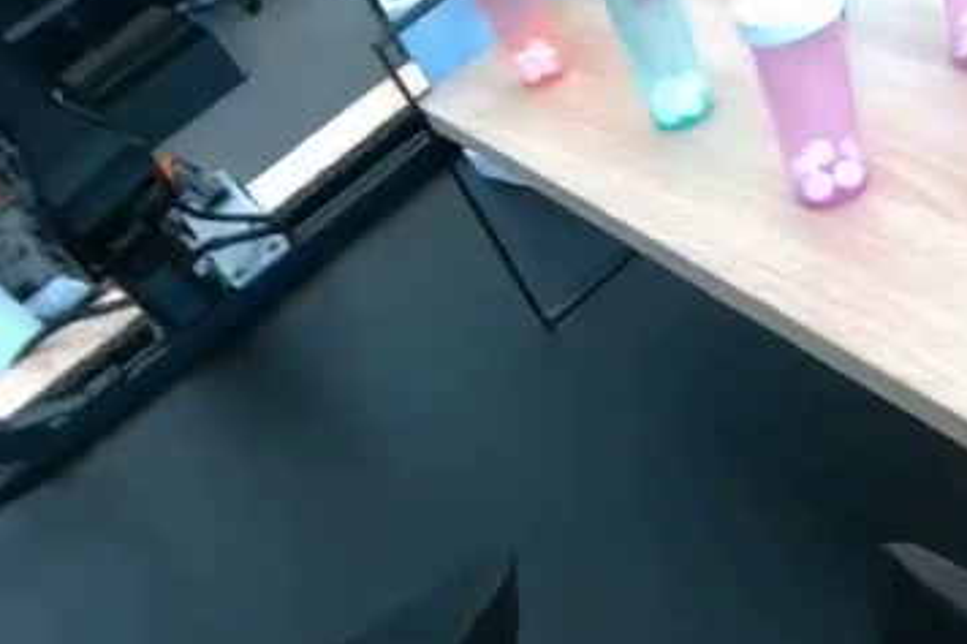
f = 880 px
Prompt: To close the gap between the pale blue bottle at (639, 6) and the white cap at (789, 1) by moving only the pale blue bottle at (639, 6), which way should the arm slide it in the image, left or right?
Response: right

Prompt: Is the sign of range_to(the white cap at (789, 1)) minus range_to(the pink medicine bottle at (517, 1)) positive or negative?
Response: negative

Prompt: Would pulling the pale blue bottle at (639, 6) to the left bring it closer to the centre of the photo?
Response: yes

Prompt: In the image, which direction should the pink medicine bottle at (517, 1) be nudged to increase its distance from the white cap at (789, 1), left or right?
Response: left

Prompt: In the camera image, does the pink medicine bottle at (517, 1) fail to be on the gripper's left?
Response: no

